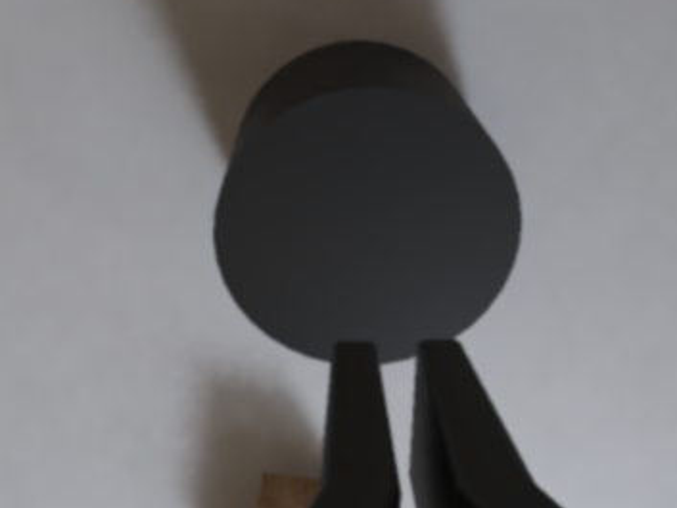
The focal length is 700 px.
What is the direct line distance between the point at <603, 478> and the cylinder @ <365, 206>? Round it. Say it as you would aloud. fifteen centimetres
Which of the cylinder @ <365, 206> or the point at <645, 359> is the shorter distance from the camera? the cylinder @ <365, 206>
hey which is further back, the point at <213, 177> or the point at <457, 278> the point at <213, 177>
is the point at <346, 140> behind the point at <603, 478> depth-wise no
